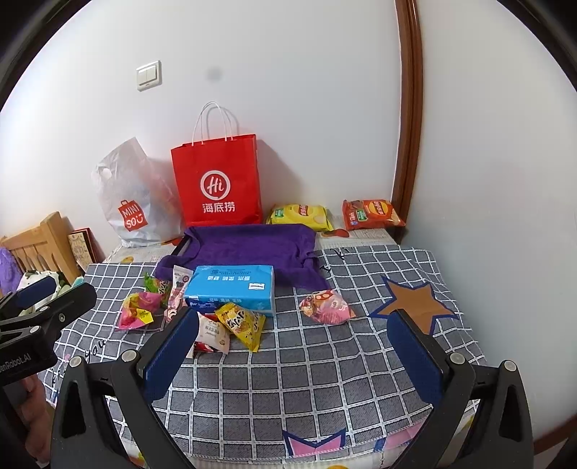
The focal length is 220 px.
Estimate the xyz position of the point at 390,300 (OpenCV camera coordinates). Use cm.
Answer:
(18.9, 10.8, 39.7)

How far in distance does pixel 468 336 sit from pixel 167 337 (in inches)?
18.75

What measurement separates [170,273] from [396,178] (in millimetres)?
735

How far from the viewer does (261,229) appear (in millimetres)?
607

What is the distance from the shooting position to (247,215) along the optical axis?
60.4 centimetres

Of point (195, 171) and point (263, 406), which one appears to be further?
point (195, 171)

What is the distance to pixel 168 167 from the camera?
1.972 feet

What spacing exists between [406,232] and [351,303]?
0.458 m

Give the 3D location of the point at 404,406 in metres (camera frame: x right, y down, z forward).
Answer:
(0.153, 0.221, 0.217)

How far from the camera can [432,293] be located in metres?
0.407

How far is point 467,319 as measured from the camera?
40.6cm

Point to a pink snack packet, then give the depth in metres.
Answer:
(326, 307), 0.341 metres

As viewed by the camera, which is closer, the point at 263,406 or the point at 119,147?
the point at 263,406

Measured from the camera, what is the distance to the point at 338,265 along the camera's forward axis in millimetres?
497

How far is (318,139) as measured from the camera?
60.9 cm

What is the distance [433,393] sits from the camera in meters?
0.055

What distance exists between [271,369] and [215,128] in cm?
62.1

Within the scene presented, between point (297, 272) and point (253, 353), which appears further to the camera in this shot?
point (297, 272)
